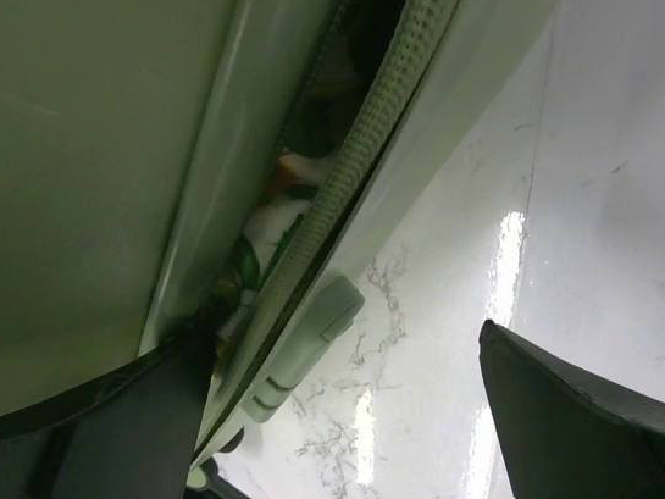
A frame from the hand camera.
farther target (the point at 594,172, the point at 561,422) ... the point at 594,172
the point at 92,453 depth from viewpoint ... 3.2 inches
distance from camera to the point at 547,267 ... 7.4 inches
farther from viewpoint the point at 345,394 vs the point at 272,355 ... the point at 345,394
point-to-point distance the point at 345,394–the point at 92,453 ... 8.7 inches
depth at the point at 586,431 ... 3.1 inches
